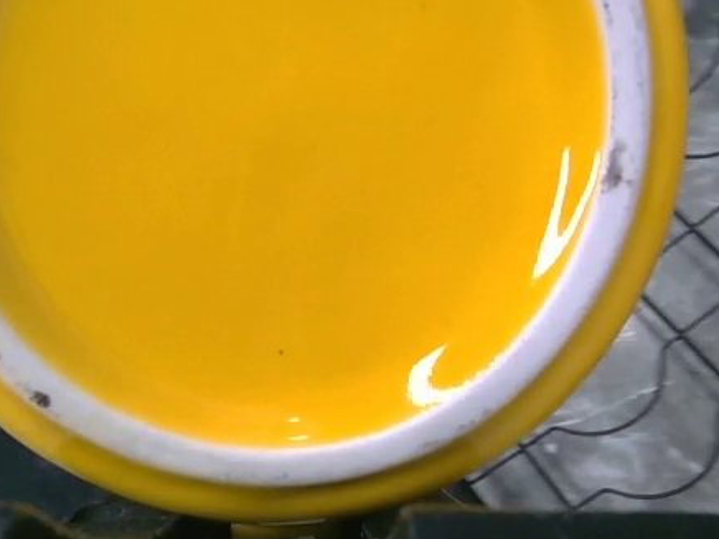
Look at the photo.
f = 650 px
Estimate depth: the spot at x=253, y=236. Report lengths in centimetres.
6.7 cm
what depth is the spot at x=510, y=297 at
Report lengths in centimetres.
6.7 cm
Tell me if the spot at x=543, y=282 is nearer to the camera than 3.6 cm. (yes/no)
no
Could you estimate how far the spot at x=170, y=332 is from the camera? Report lengths in centimetres.
6.5 cm
Say the depth of the spot at x=404, y=126. Report lengths in centimetres.
6.9 cm
Guess how far the spot at x=117, y=411 is from the lens. Report lengths in centimetres.
6.0 cm
